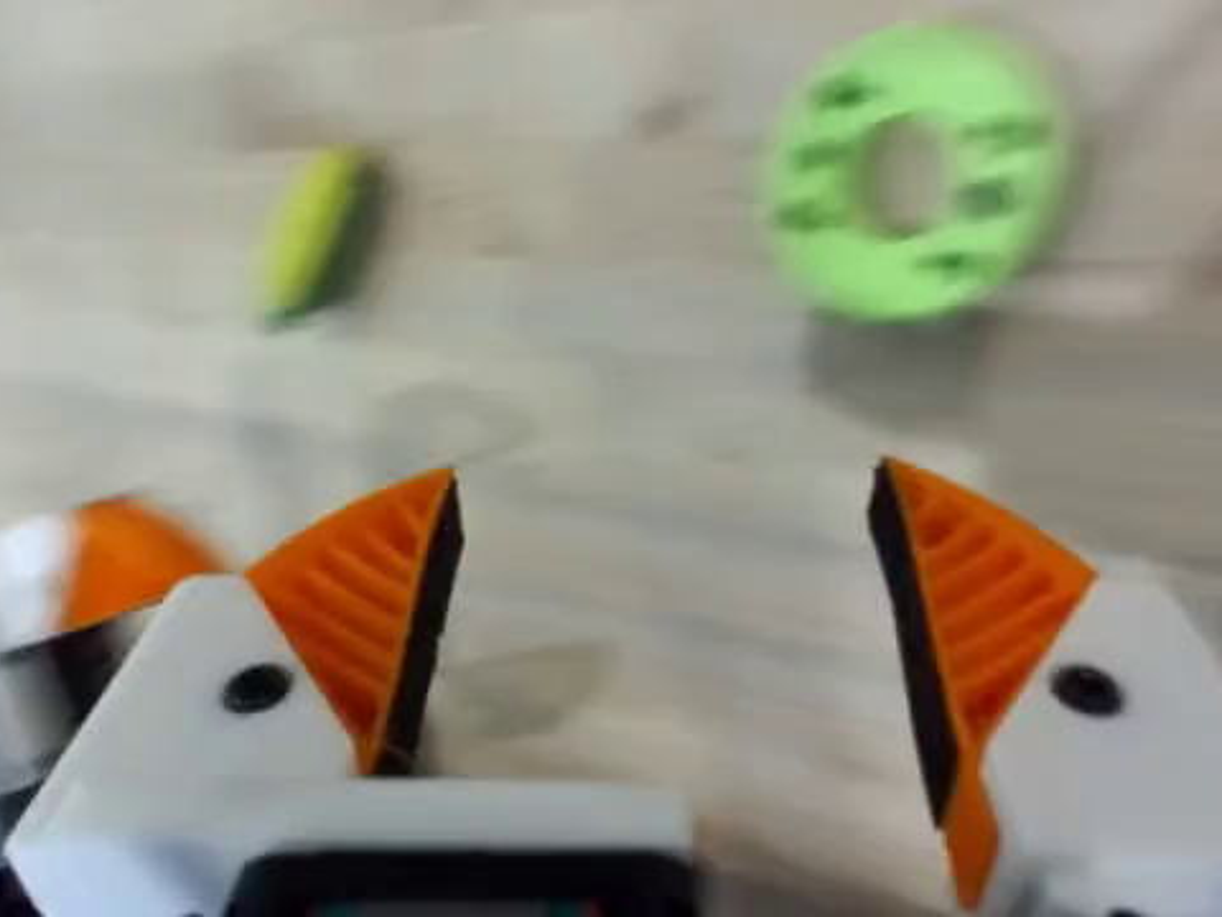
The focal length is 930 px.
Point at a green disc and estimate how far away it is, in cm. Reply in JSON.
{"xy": [933, 75], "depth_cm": 27.9}
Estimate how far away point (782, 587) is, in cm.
37.8
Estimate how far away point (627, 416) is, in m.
0.39
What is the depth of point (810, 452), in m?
0.36
